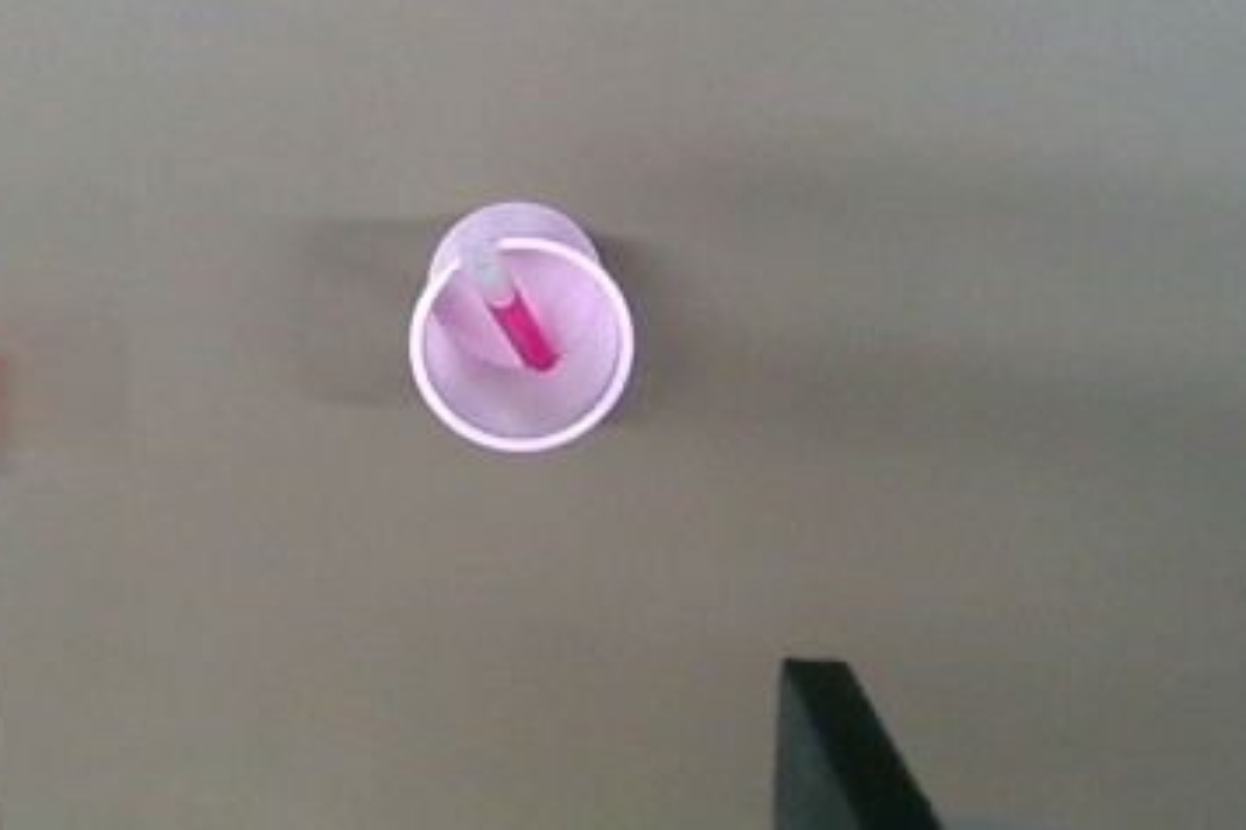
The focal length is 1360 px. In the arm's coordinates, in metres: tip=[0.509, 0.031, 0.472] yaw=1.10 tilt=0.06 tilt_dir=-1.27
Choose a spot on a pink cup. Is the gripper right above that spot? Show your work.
Pink cup: pixel (593, 376)
Going straight down, the gripper lands at: (479, 258)
Gap right in the image ≈ 0.046 m
Gap up in the image ≈ -0.052 m
Image right, in the arm's axes = (cos(yaw), sin(yaw)) = (cos(1.10), sin(1.10)) = (0.454, 0.891)
Image up, in the arm's axes = (-sin(yaw), cos(yaw)) = (-0.891, 0.454)
Move = gap right × image right + gap up × image up = 0.046 × (0.454, 0.891) + (-0.052) × (-0.891, 0.454) = (0.067, 0.017) m
New position = tip + move = (0.509, 0.031) + (0.067, 0.017) = (0.576, 0.048) m
Distance to move = √(0.067² + 0.017²) = 0.069 m
Lined up (within 0.02 m)? 0.069 ≥ 0.02, so no
